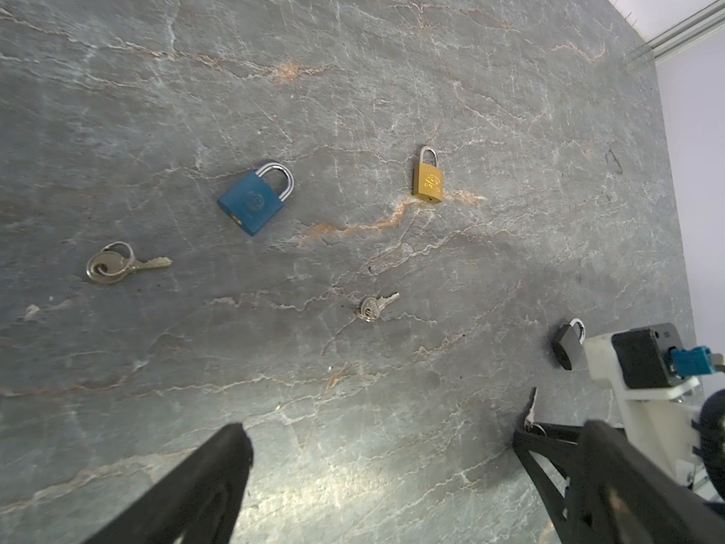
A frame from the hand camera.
<question>A list sorted from nearest to farthest from the camera puts the dark padlock at <571, 336> before the blue padlock at <251, 203>. Is that order correct or wrong? Format: JSON</question>
<answer>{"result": "wrong"}</answer>
<question>Consider two statements: the dark padlock at <571, 336> is to the right of the blue padlock at <251, 203>, and the dark padlock at <571, 336> is to the left of the blue padlock at <251, 203>. Which statement fails, the first claim or the second claim? Format: JSON</question>
<answer>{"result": "the second claim"}</answer>
<question>Suppose the robot wants the dark padlock at <571, 336> to leave its view as fast as possible. Should it rotate the camera left or right? Format: JSON</question>
<answer>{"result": "left"}</answer>
